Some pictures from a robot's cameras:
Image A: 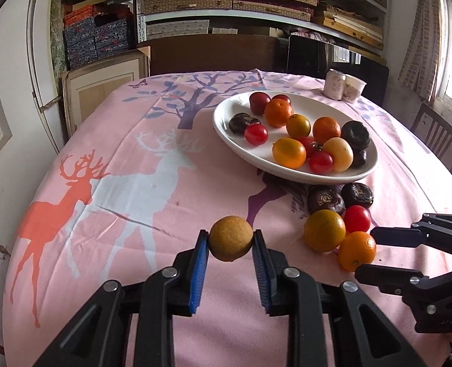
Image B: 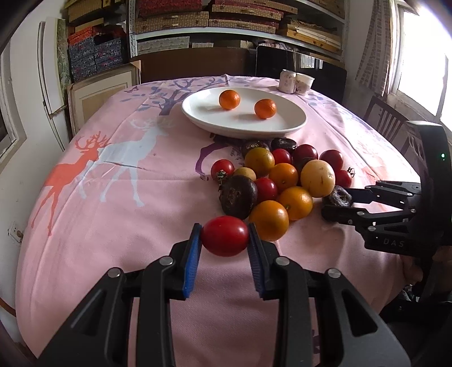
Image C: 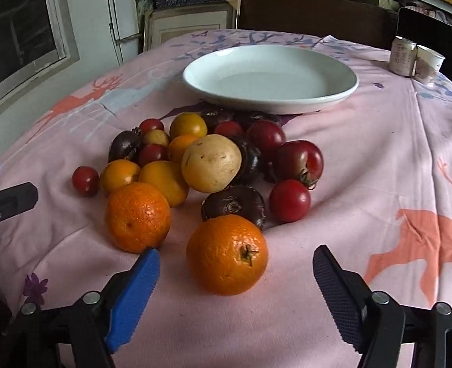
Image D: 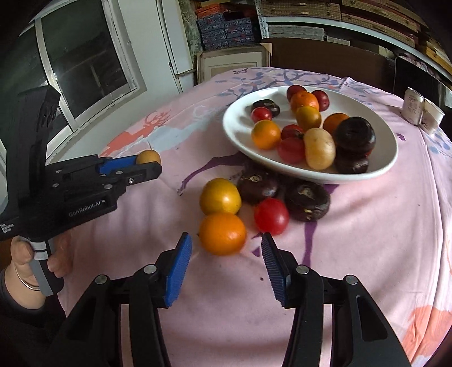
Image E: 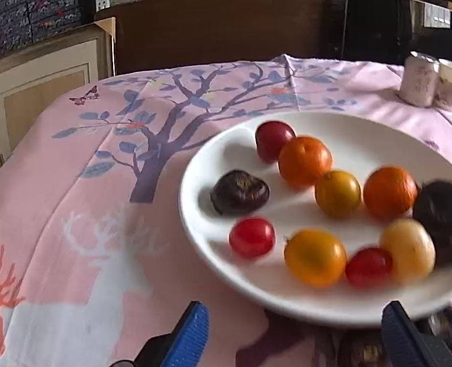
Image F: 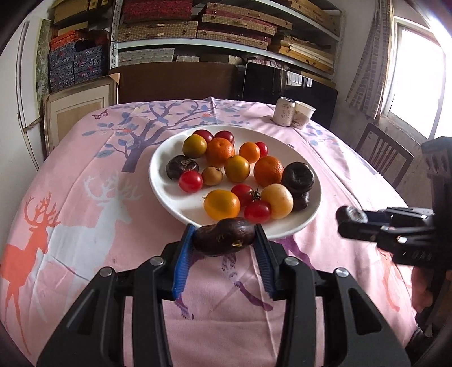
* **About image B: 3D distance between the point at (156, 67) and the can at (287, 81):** 98.1 centimeters
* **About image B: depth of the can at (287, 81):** 53.2 centimeters
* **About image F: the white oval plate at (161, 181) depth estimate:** 21.9 centimeters
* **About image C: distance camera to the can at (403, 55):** 38.0 centimeters
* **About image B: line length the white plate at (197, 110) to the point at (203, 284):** 32.6 centimeters
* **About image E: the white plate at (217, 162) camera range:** 29.2 centimeters
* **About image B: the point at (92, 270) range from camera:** 11.2 centimeters
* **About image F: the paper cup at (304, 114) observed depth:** 49.2 centimeters
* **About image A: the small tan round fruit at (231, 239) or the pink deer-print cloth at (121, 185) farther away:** The pink deer-print cloth
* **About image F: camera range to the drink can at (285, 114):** 49.5 centimeters
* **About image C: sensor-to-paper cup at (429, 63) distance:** 34.3 centimeters
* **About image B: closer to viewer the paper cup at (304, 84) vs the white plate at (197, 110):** The white plate
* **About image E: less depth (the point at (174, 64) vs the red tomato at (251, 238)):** The red tomato at (251, 238)
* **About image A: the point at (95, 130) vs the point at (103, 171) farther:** The point at (95, 130)
